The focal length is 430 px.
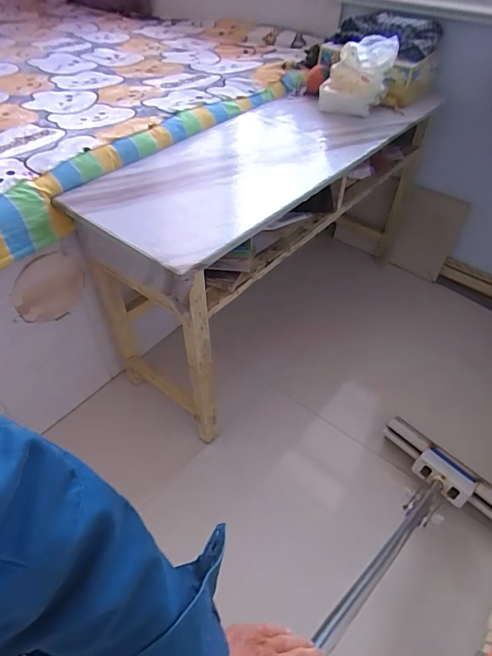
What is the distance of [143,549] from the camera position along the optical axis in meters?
0.300

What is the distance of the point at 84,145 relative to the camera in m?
0.956

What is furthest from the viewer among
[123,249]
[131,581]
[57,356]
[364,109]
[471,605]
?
[364,109]

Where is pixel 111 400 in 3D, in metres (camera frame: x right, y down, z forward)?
(-0.416, 0.226, 1.316)

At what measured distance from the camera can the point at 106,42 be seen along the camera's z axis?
154.8 cm

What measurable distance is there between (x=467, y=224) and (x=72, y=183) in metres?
1.340

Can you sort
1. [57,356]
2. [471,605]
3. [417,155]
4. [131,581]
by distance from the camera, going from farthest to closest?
[417,155] > [57,356] > [471,605] > [131,581]

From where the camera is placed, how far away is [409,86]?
125.7 cm

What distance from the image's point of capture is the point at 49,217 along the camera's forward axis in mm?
890

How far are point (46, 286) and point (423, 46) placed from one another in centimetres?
126.5

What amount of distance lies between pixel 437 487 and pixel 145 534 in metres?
0.890

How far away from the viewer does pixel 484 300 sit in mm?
1666

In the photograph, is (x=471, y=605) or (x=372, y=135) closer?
(x=471, y=605)

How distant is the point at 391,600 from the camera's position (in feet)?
3.333

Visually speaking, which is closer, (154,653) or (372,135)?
(154,653)

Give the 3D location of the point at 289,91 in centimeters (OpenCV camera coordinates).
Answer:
(13.8, -75.4, 135.4)

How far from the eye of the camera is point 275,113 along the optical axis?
1.276 metres

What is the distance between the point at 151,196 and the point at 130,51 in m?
0.963

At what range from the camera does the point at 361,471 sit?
253.8 centimetres

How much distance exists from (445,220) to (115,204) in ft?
4.064

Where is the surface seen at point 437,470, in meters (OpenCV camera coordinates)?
(0.468, 0.350, 1.042)

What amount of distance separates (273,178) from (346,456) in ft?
6.684
